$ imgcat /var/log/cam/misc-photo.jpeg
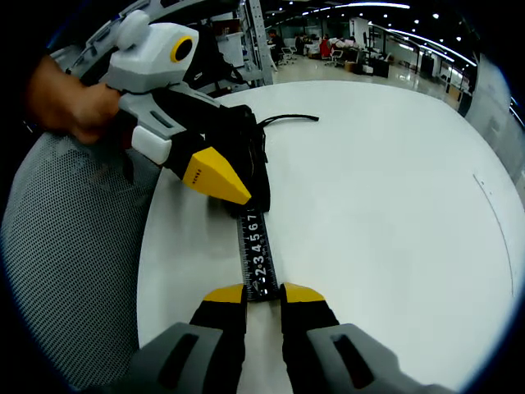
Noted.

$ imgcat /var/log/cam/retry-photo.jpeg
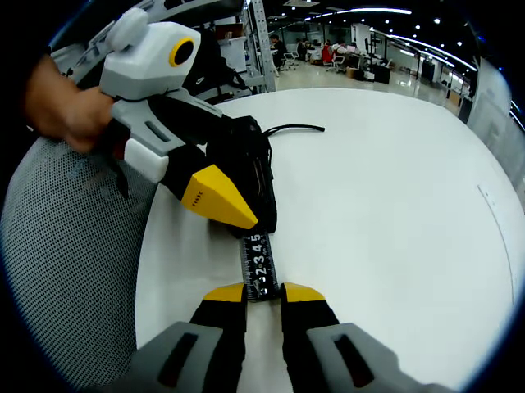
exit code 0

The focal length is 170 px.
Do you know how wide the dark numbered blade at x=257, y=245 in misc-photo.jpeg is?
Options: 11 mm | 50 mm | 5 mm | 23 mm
23 mm
